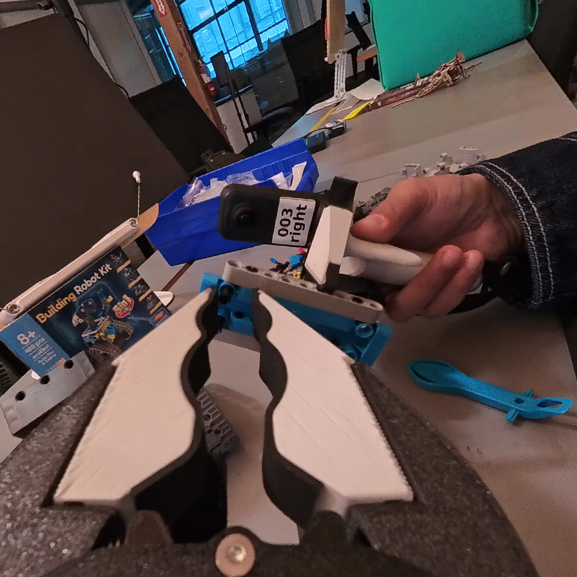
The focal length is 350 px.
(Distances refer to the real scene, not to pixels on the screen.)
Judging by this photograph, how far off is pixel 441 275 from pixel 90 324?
388mm

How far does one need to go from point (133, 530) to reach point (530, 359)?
0.964 ft

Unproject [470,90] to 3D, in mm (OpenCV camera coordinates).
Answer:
(405, -447, 947)

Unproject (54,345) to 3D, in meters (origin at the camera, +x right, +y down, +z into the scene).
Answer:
(-0.276, 0.067, 0.371)

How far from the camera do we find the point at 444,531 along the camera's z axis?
58 millimetres

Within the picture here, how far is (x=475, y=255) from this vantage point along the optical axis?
246 millimetres

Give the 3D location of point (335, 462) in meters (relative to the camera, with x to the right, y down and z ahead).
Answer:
(0.009, 0.035, 0.068)

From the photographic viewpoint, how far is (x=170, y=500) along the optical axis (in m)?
0.062

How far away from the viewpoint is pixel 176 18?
394.7 centimetres

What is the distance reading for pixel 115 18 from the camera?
493.0cm

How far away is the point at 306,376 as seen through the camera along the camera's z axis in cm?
9.0

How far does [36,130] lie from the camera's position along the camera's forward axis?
43.8 centimetres

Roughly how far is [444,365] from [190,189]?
25.54 inches

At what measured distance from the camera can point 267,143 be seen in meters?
1.273

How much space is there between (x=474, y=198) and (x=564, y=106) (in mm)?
532

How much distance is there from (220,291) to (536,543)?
0.198 meters

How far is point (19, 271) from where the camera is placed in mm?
374
